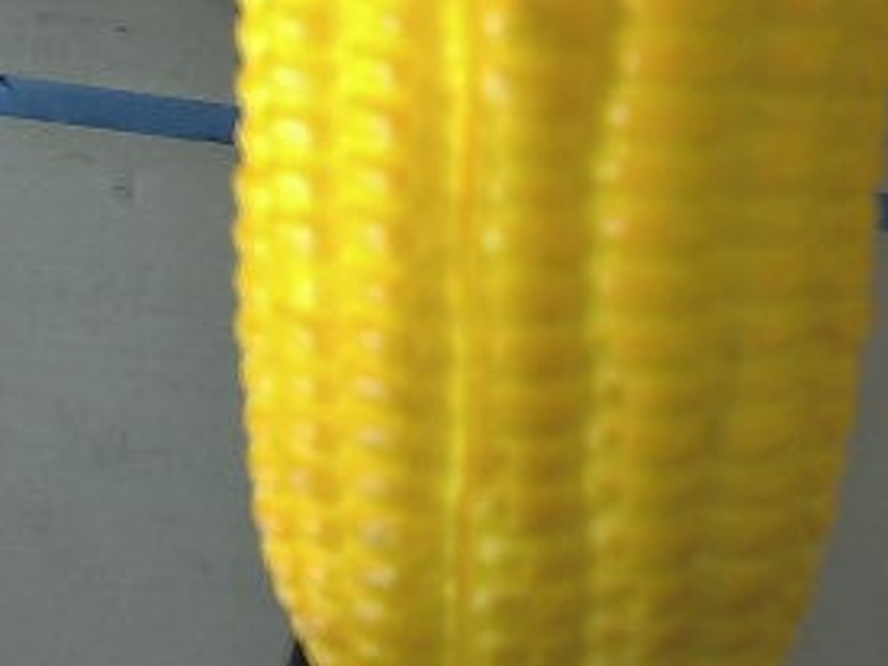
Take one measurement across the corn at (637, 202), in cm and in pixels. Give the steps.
True size ≈ 4.8 cm
Endpoints: (239, 202), (873, 202)
Size in pixels = 873 - 239 = 634 px
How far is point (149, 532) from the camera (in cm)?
38.4
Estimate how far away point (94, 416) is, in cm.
37.3
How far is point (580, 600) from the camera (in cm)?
11.2
